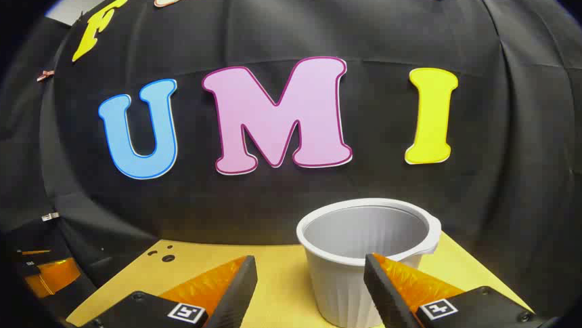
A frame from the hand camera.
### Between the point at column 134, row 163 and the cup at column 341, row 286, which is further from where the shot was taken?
The point at column 134, row 163

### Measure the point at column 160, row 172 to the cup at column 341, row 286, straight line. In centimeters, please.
62.5cm

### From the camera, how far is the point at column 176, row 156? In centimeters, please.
59.1cm

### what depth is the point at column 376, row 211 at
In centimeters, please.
40.5cm

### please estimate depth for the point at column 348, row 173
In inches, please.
22.1in

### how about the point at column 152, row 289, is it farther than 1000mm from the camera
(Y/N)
N

